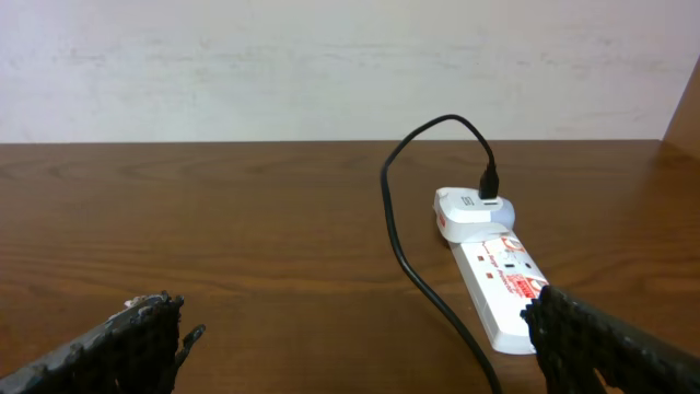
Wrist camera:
Seen in this image, does the gripper lie left or right of the socket at (505, 280)?
left
Tell me: left or right, which way does the white adapter at (470, 211) have to move in this photo to be in line with the gripper?
left
Does the socket at (505, 280) need to move down or up in the image so that it reaches the white adapter at (470, 211)?
up
